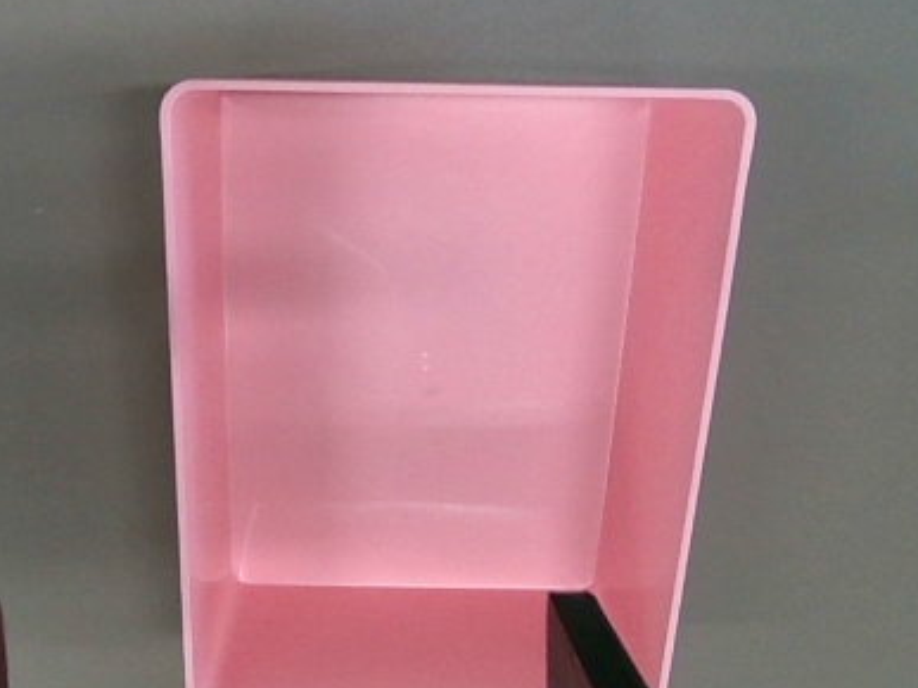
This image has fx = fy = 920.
Depth-wise, along the approach, the pink bin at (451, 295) lies in front of the fingers by 0.336 meters.
The horizontal and vertical correction to target the pink bin is 0.076 meters to the right and 0.011 meters up.
